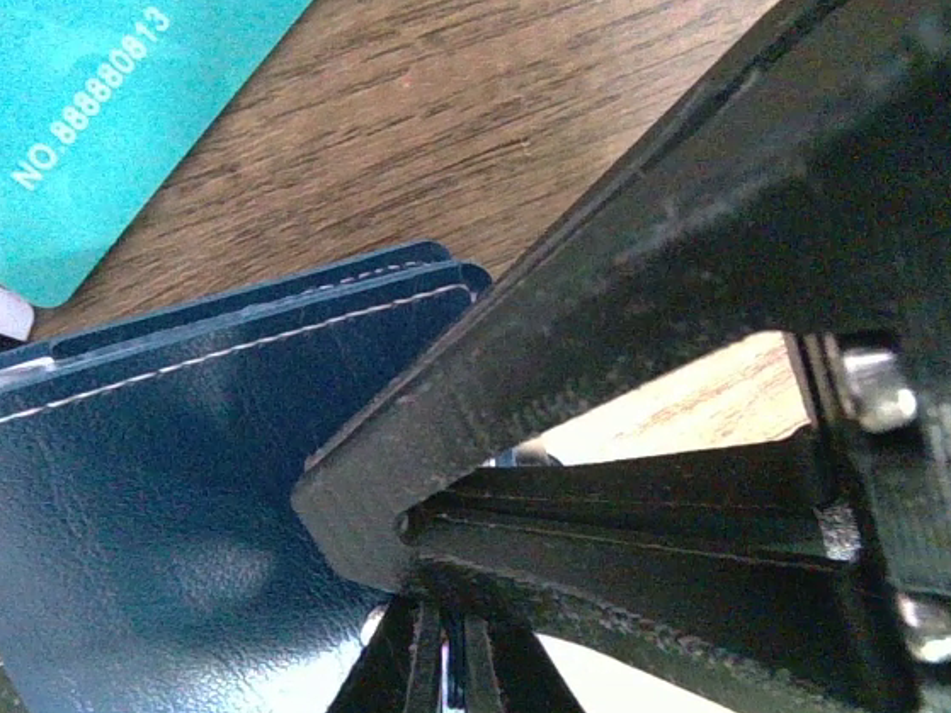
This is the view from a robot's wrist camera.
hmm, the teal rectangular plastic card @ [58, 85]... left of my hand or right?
Left

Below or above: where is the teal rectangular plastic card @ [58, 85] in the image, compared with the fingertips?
Above

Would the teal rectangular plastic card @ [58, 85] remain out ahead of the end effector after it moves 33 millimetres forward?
No

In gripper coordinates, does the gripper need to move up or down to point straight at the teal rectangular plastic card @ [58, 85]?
Up

